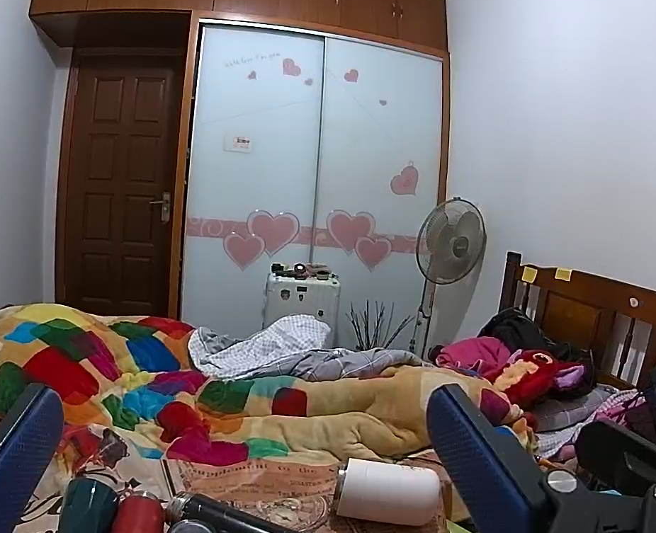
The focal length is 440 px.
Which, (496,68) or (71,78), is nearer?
(496,68)

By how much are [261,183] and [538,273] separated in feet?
4.862

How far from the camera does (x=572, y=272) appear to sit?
1.467 m

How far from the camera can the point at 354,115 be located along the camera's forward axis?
2.389m

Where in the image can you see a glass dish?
[291,511]

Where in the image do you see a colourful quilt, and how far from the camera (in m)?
[217,389], 1.014 m

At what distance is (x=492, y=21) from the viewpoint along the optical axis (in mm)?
1962

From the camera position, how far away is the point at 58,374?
786 mm

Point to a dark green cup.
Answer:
(87,517)

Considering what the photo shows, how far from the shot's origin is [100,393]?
845mm

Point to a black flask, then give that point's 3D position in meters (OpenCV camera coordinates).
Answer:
[256,531], at (-0.066, 0.290, 0.408)

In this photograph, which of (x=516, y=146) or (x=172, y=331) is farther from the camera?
(x=516, y=146)

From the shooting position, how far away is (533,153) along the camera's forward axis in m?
1.760

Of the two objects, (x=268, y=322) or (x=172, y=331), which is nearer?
(x=172, y=331)

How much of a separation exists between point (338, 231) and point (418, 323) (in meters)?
0.672

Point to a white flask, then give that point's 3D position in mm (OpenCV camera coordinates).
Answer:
(387,492), at (87, 289, 508)

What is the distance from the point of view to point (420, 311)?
2.299m

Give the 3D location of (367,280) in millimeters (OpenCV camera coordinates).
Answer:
(229, 81, 2523)

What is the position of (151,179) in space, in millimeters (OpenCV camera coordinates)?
(-1161, -590, 2700)

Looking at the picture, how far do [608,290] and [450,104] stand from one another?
1.626 metres

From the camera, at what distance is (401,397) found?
93.1 cm

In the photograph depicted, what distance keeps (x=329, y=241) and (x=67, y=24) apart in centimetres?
208.7
